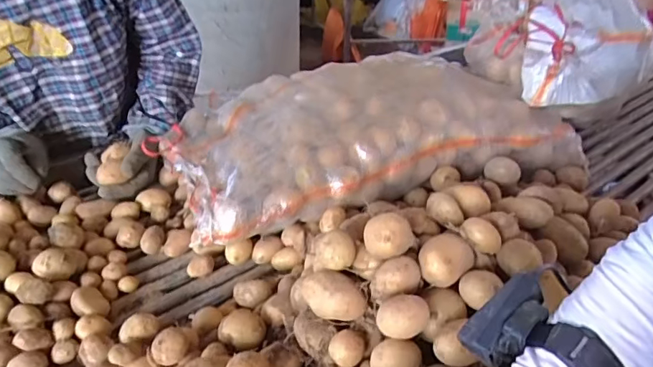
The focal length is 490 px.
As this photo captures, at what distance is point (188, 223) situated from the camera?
2.461 feet

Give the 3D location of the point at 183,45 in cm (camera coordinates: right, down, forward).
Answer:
(-25.5, -24.6, 88.3)

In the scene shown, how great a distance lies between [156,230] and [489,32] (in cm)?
65.5

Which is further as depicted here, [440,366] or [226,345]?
[226,345]

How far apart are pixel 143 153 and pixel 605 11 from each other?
0.76 meters

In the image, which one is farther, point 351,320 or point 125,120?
point 125,120

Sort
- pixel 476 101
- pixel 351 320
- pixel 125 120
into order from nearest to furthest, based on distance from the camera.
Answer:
pixel 351 320
pixel 476 101
pixel 125 120

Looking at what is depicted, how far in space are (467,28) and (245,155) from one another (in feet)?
7.08

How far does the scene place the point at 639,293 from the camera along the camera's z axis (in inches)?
12.73

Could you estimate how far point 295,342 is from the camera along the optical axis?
1.643 ft

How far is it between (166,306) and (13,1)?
19.22 inches

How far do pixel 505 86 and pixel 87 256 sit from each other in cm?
71.8

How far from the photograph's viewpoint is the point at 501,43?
828 mm

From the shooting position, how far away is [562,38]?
0.79 metres

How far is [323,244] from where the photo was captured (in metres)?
0.51

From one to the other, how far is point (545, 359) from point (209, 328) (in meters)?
0.39

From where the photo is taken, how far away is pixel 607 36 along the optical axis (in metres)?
0.76

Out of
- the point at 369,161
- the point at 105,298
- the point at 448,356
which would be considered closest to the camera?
the point at 448,356

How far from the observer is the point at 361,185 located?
705 millimetres

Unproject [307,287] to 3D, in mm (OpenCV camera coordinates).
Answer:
(-19, 105, 500)

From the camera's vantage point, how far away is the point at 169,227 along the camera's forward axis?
76.4cm

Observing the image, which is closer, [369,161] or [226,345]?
[226,345]

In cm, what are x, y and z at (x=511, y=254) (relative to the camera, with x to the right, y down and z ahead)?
(19.2, 7.4, 51.4)
